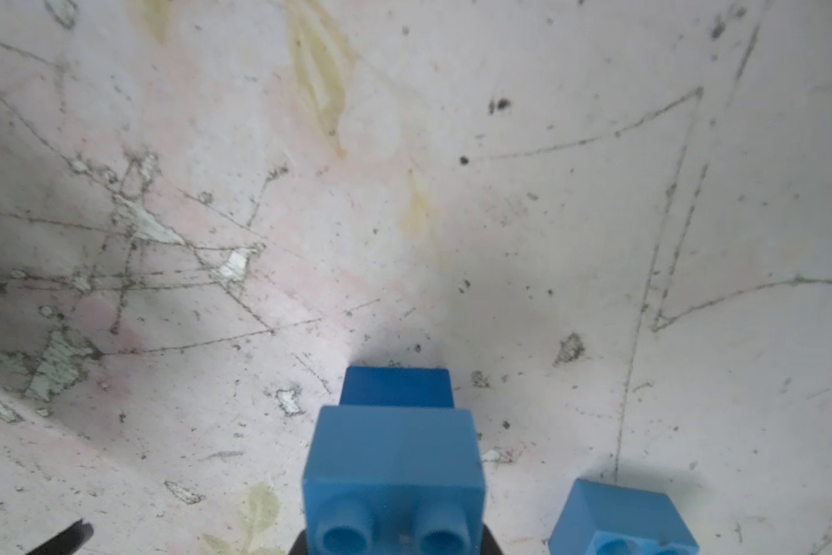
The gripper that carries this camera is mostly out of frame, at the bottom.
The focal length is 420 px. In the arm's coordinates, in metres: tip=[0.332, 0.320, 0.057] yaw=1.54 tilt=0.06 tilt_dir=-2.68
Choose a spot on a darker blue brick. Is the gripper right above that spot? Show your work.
Darker blue brick: pixel (395, 387)
Where the gripper would land: (389, 552)
Gap right in the image ≈ 0.001 m
Gap up in the image ≈ 0.018 m
Image right, in the arm's axes = (cos(yaw), sin(yaw)) = (cos(1.54), sin(1.54)) = (0.031, 1.000)
Image up, in the arm's axes = (-sin(yaw), cos(yaw)) = (-1.000, 0.031)
Move = gap right × image right + gap up × image up = 0.001 × (0.031, 1.000) + 0.018 × (-1.000, 0.031) = (-0.018, 0.002) m
New position = tip + move = (0.332, 0.320) + (-0.018, 0.002) = (0.314, 0.322) m
Distance to move = √((-0.018)² + 0.002²) = 0.018 m
Lined up (within 0.02 m)? 0.018 < 0.02, so yes
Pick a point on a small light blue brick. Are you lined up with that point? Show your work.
Small light blue brick: pixel (622, 542)
Where the gripper would land: (389, 552)
Gap right in the image ≈ 0.072 m
Gap up in the image ≈ -0.026 m, after correcting for the viewing angle (in raw pixels, the point is above the landing spot)
Image right, in the arm's axes = (cos(yaw), sin(yaw)) = (cos(1.54), sin(1.54)) = (0.031, 1.000)
Image up, in the arm's axes = (-sin(yaw), cos(yaw)) = (-1.000, 0.031)
Move = gap right × image right + gap up × image up = 0.072 × (0.031, 1.000) + (-0.026) × (-1.000, 0.031) = (0.028, 0.071) m
New position = tip + move = (0.332, 0.320) + (0.028, 0.071) = (0.360, 0.391) m
Distance to move = √(0.028² + 0.071²) = 0.076 m
Lined up (within 0.02 m)? 0.076 ≥ 0.02, so no
